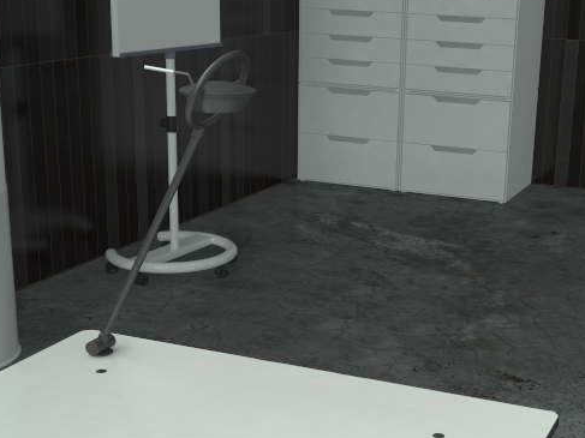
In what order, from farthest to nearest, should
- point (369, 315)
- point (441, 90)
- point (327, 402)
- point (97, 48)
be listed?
point (441, 90), point (97, 48), point (369, 315), point (327, 402)

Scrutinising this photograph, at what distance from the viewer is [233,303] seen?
13.8 feet

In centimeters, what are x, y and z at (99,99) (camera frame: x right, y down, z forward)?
(-81, -51, 464)

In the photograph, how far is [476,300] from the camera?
422 centimetres

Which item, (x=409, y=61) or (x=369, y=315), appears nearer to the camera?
(x=369, y=315)

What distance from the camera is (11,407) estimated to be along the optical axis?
170 cm

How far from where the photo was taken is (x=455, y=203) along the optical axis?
19.2 ft

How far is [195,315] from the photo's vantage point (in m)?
4.07

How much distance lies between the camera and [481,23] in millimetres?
5673

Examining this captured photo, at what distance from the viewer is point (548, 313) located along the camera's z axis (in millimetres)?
4071

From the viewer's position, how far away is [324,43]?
611 cm

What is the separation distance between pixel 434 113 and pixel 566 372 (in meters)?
2.66

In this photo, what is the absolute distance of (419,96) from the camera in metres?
5.93

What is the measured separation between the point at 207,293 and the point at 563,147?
2825mm

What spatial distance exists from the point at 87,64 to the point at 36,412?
3.04 metres

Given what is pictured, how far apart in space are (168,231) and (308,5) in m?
1.90

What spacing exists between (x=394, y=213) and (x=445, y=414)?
4006 mm

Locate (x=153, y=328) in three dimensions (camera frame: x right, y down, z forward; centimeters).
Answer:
(-50, 40, 393)

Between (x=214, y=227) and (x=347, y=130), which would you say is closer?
(x=214, y=227)

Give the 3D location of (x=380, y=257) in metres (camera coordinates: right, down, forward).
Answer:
(0.40, 0.17, 4.82)

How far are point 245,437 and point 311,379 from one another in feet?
0.76

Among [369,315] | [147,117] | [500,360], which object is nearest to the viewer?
[500,360]

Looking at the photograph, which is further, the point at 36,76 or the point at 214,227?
the point at 214,227
